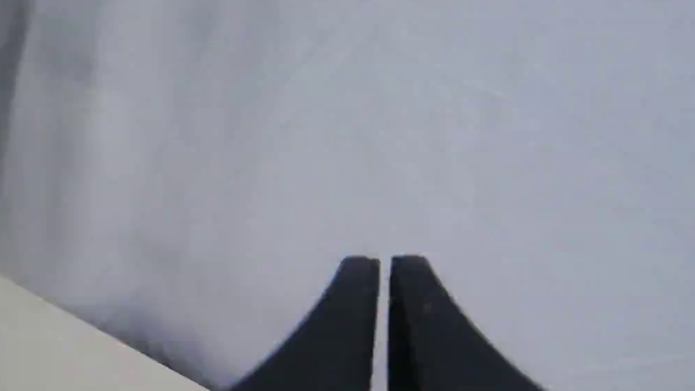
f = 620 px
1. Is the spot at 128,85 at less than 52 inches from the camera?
yes
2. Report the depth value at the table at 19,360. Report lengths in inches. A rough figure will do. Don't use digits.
twenty-seven inches
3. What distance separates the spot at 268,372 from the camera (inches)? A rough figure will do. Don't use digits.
three inches
